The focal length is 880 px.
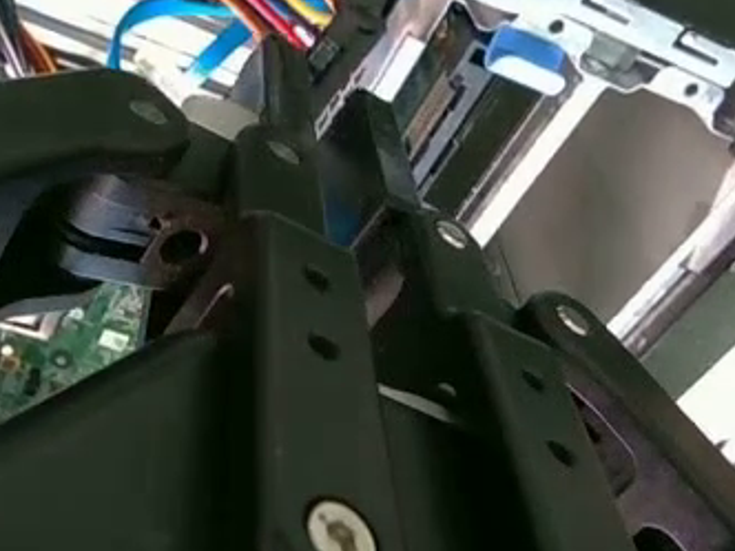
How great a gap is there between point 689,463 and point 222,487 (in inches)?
2.41

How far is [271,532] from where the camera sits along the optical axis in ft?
0.21

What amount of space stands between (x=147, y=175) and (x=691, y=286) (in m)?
0.15

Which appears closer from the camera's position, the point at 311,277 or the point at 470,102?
the point at 311,277

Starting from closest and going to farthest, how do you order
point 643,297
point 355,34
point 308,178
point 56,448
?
1. point 56,448
2. point 308,178
3. point 355,34
4. point 643,297

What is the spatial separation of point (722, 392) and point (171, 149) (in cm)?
47.0

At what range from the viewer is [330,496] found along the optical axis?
0.07 m

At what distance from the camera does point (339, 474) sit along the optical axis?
0.07 m

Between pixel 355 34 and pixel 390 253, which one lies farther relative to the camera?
pixel 355 34

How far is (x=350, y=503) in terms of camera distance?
7.2 centimetres

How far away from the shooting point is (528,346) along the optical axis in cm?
10.8

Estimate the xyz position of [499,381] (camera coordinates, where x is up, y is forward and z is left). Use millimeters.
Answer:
(-11, 98, -14)

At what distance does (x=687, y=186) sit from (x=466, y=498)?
0.18 m

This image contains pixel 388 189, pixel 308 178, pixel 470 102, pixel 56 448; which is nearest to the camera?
pixel 56 448

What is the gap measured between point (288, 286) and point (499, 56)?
108 millimetres

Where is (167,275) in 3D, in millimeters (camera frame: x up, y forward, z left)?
(0, 119, 28)

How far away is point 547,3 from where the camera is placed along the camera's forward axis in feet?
0.55

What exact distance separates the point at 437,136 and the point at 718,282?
0.239ft

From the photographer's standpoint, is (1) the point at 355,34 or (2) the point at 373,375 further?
(1) the point at 355,34

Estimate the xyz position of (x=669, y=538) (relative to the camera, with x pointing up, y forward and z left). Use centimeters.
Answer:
(-3.0, 11.2, -3.5)

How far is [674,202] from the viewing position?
0.831 ft

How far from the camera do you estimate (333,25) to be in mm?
166

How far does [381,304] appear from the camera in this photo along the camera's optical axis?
12.9 centimetres
